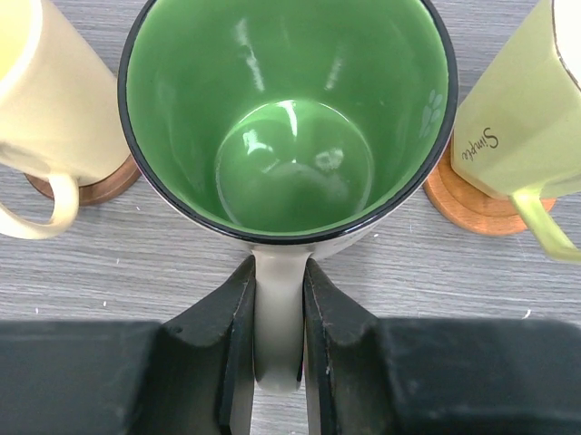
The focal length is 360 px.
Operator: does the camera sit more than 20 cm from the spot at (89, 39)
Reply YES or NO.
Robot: YES.
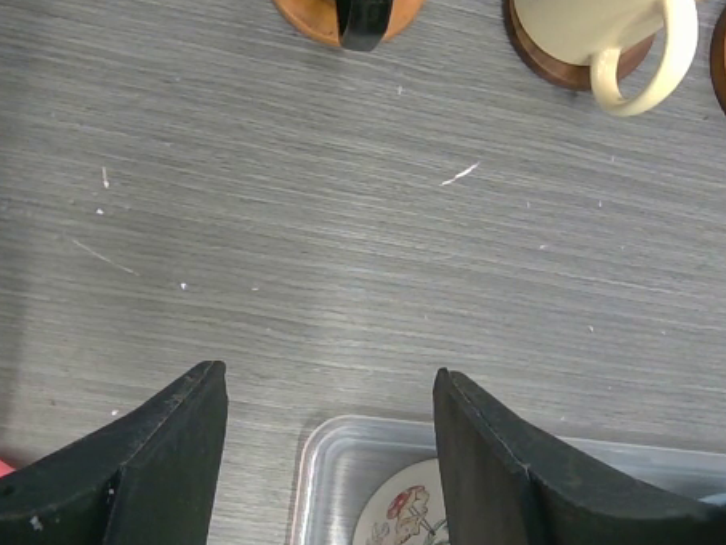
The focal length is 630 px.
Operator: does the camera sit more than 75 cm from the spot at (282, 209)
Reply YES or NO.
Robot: NO.
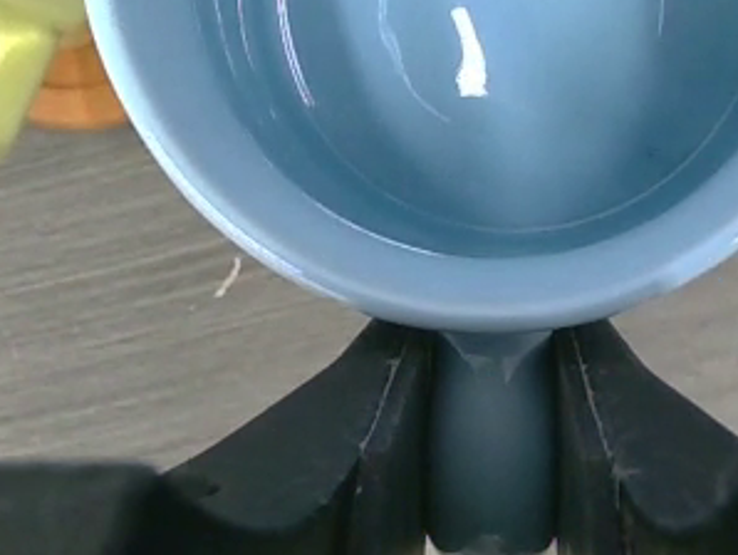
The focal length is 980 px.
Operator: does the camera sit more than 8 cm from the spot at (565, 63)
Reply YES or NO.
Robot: YES.
